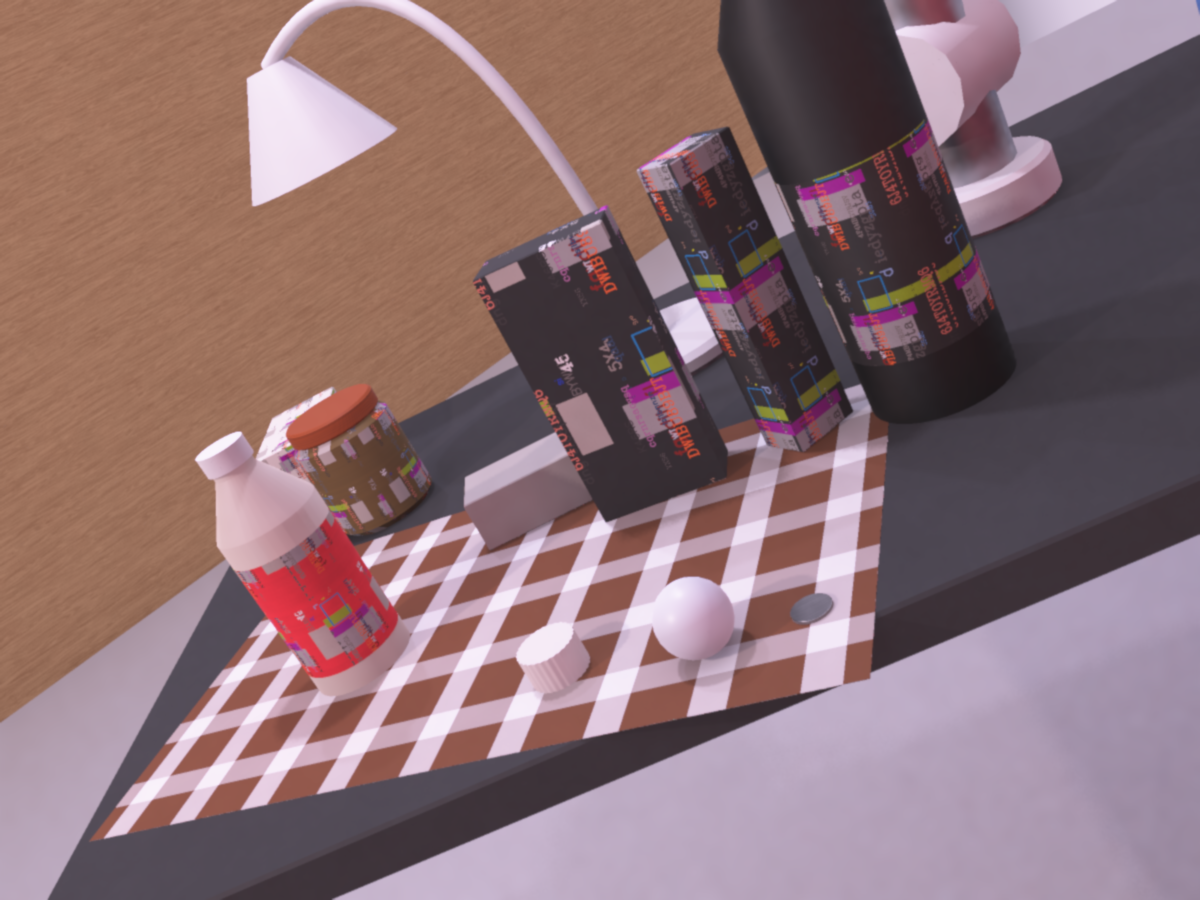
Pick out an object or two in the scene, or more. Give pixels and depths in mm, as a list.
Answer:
- box [523,491]: 779 mm
- ball [693,618]: 543 mm

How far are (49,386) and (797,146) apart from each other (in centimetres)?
353.2

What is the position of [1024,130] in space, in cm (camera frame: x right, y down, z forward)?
(38.0, -28.6, 104.3)

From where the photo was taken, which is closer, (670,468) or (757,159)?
(670,468)

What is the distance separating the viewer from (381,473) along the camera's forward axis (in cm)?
90.7

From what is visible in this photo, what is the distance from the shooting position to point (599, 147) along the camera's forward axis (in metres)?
4.72

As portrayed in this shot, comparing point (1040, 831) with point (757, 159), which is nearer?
point (1040, 831)

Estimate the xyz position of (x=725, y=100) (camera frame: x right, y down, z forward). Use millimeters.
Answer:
(547, -1524, 5075)

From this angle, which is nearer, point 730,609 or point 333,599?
point 730,609

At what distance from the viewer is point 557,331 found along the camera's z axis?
69.0 cm

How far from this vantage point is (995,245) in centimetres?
84.4

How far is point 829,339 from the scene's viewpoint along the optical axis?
2.745 ft

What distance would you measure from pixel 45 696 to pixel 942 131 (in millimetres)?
3559

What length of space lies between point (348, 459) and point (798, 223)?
0.42 meters

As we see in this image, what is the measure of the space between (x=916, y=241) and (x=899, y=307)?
37 millimetres

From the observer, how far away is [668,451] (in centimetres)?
71.7

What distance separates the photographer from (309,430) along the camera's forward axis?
89.1 centimetres

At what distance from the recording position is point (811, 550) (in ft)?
1.98
